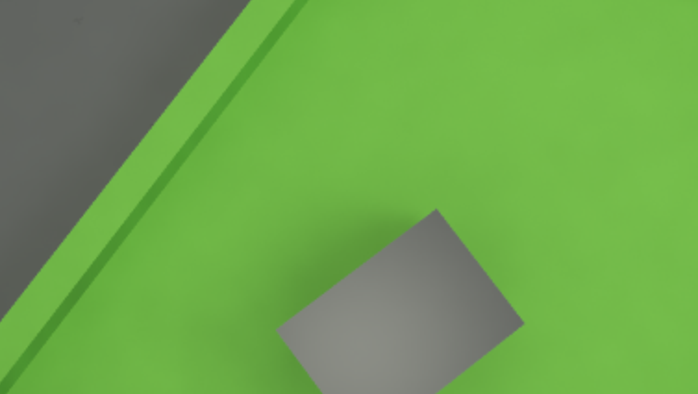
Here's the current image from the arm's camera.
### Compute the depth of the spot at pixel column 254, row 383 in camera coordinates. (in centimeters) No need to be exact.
23 cm

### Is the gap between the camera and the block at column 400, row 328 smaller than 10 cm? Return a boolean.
False

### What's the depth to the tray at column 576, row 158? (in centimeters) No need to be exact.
24 cm

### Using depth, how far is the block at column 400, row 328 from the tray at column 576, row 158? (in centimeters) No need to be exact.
6 cm

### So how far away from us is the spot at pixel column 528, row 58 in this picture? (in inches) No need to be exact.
9 in

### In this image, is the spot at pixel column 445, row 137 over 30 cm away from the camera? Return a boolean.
False

